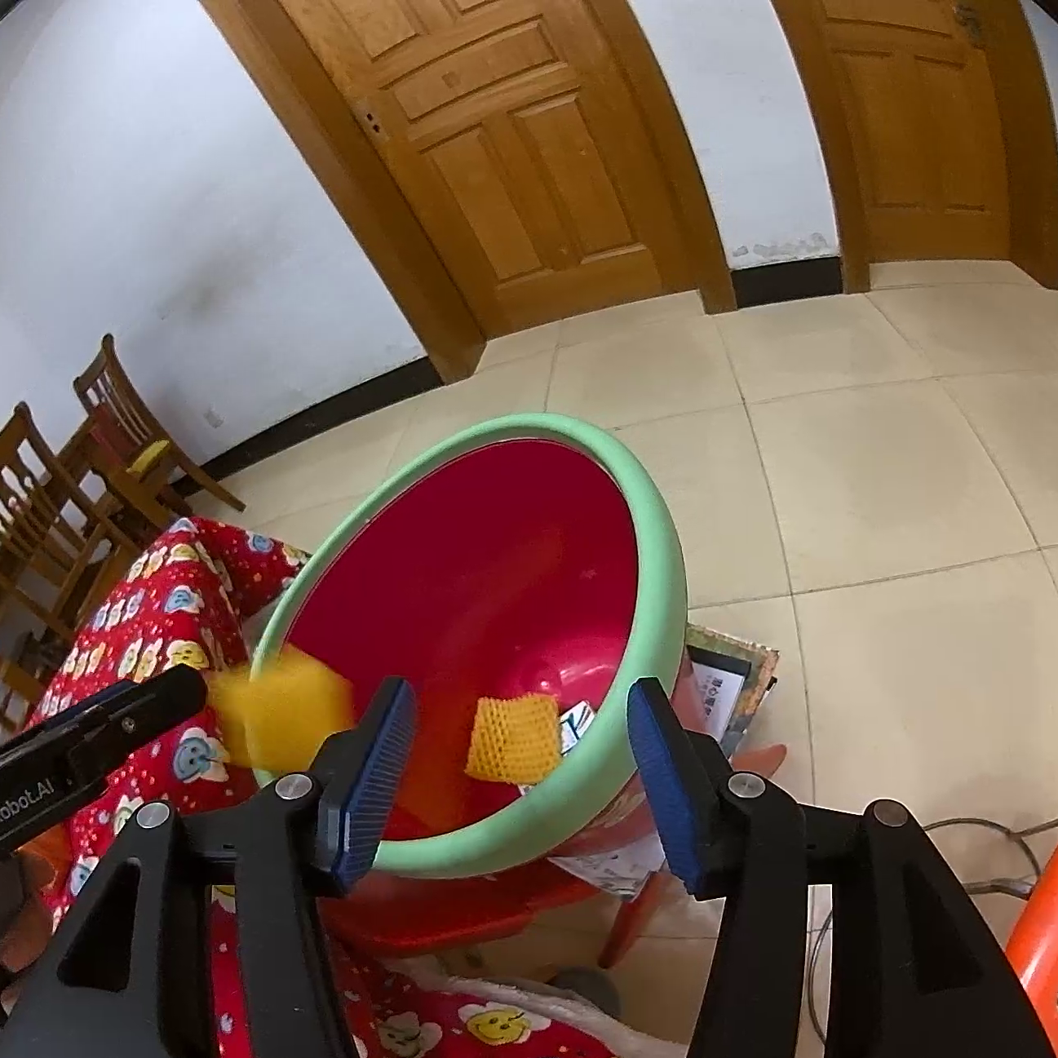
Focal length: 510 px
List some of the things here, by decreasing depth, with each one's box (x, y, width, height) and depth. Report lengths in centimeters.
wooden chair: [73, 334, 173, 177]; 130.4 cm
red plastic stool: [324, 861, 342, 107]; 21.4 cm

